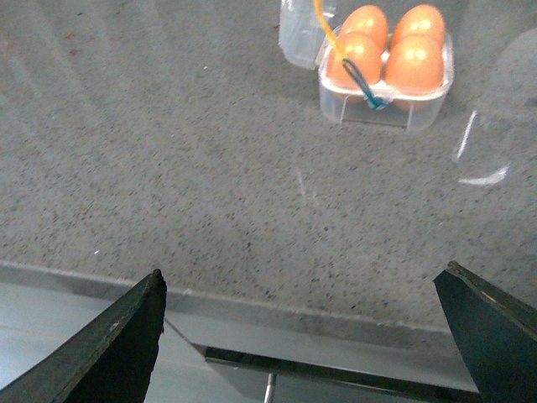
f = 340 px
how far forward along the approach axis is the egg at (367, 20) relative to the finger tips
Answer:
about 22.5 centimeters
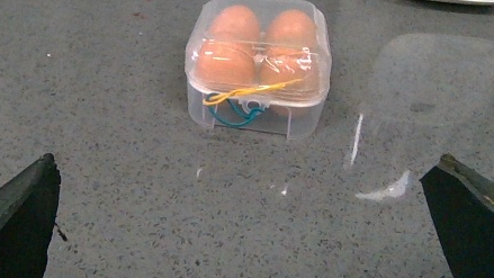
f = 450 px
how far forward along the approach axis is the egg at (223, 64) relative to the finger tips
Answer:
about 18.0 centimeters
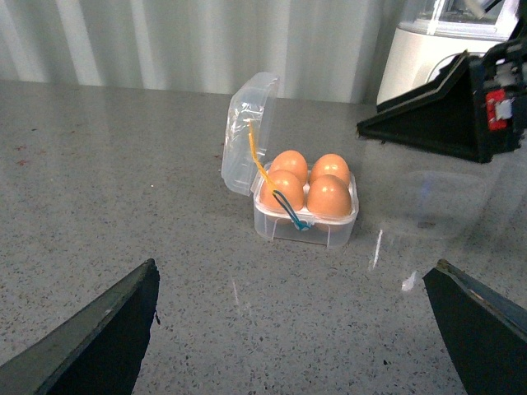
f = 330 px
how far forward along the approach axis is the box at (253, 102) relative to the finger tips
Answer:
about 18.4 centimeters
